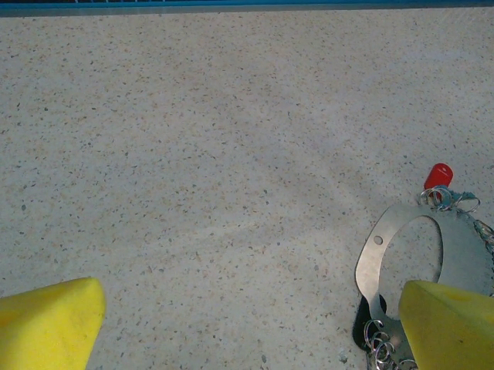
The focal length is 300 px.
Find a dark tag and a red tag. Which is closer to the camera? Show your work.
Dark tag: pixel (363, 324), depth: about 24.9 cm
Red tag: pixel (439, 176), depth: about 32.4 cm
Compare the depths: 24.9 < 32.4
Closer: dark tag
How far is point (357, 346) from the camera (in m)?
0.242
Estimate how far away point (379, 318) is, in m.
0.253
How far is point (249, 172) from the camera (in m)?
0.298
